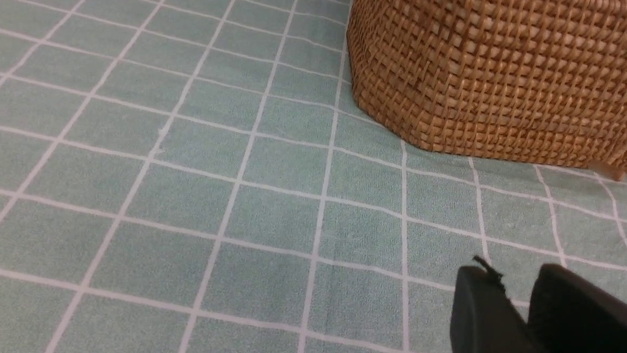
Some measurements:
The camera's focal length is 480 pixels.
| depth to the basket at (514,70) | 11 in |
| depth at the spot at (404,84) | 12 in |
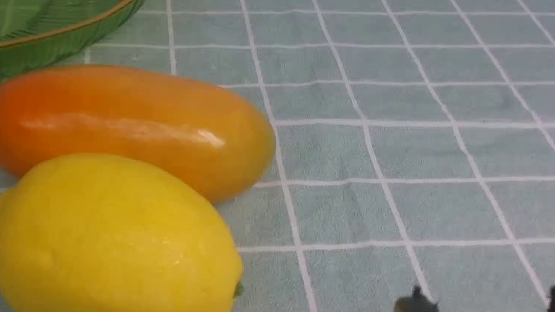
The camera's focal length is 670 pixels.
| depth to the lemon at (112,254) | 8 in |
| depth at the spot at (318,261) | 11 in |
